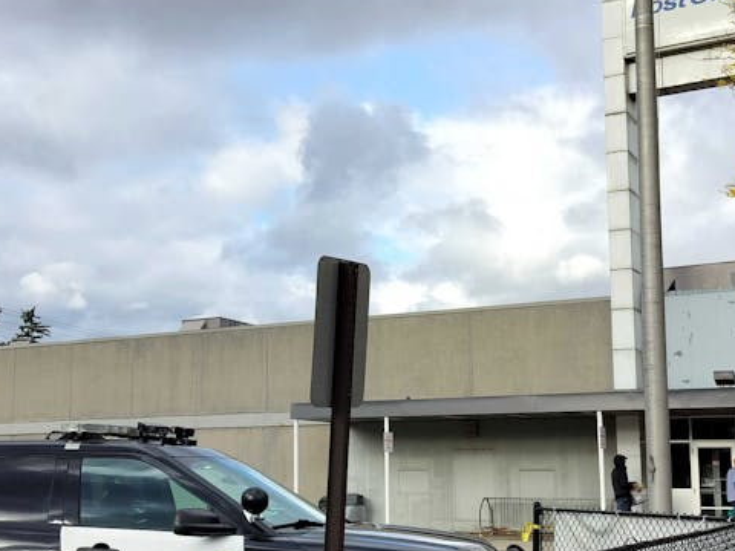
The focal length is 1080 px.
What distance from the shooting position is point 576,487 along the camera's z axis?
26.5 meters

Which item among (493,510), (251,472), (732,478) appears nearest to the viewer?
(251,472)

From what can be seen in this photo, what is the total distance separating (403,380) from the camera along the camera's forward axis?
29.2 m

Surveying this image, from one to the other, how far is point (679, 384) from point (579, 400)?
2.25m

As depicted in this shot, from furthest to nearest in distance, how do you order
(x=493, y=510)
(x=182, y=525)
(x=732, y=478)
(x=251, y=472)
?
(x=493, y=510) → (x=732, y=478) → (x=251, y=472) → (x=182, y=525)

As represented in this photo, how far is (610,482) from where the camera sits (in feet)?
83.2

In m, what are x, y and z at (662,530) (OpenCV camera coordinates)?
(2.14, 1.85, 7.74)

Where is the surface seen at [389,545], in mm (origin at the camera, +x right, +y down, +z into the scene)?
(132, 1603, 6345)

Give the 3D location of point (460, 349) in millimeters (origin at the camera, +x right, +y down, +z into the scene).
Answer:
(2455, 1972, 28575)

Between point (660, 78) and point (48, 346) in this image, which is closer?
point (660, 78)

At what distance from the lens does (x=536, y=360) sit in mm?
27412

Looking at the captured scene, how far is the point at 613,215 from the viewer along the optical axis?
2428 centimetres

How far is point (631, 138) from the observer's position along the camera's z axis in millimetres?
24917

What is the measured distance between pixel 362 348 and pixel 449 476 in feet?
81.4

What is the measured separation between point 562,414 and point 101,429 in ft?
64.5

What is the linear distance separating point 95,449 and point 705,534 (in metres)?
3.89

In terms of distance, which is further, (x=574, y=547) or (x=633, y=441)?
(x=633, y=441)

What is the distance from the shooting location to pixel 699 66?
954 inches

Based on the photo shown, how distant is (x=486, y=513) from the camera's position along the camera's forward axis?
27380 millimetres

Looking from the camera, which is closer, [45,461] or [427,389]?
[45,461]

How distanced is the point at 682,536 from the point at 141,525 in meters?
3.24

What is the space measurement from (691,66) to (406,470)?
12485mm

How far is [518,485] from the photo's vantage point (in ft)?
89.0
